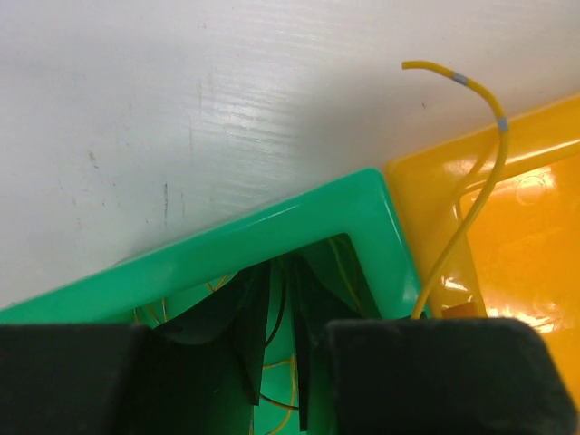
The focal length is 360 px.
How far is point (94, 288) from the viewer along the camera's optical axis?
0.254ft

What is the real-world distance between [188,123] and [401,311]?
11.2 cm

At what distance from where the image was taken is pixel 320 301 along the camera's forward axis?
9.3cm

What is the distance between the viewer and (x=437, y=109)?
0.134 metres

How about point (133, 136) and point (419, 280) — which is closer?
point (419, 280)

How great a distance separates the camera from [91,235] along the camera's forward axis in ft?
0.519

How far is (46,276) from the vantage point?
0.165 meters

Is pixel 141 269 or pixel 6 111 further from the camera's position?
pixel 6 111

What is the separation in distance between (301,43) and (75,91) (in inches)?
3.70

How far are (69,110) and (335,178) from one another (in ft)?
0.374

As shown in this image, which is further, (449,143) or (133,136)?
(133,136)

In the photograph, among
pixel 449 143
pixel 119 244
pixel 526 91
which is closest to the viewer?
pixel 449 143

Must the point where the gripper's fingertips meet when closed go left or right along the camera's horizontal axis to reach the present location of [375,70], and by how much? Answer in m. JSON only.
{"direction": "right", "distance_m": 0.037}

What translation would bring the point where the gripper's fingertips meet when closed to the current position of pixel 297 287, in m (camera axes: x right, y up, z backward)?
(0.007, -0.003, 0.044)

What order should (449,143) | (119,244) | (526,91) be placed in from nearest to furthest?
(449,143) < (526,91) < (119,244)

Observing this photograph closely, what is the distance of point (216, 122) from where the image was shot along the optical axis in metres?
0.142

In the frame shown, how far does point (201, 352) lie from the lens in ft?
0.164

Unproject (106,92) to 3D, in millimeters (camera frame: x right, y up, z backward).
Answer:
(-76, 53, -143)

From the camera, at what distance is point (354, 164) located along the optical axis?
0.141 m

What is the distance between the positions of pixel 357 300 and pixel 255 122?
3.25 inches

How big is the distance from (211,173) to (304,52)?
0.060m

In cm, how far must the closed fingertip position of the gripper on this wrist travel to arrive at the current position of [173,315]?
5.4

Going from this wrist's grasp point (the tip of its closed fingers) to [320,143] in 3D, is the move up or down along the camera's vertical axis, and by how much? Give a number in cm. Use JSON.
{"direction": "up", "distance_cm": 4.7}

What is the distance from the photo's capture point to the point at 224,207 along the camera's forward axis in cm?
15.0

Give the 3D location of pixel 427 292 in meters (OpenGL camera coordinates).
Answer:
(0.026, -0.013, -0.068)

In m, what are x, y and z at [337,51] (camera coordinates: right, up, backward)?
(0.017, 0.064, -0.132)

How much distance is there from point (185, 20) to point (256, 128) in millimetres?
48
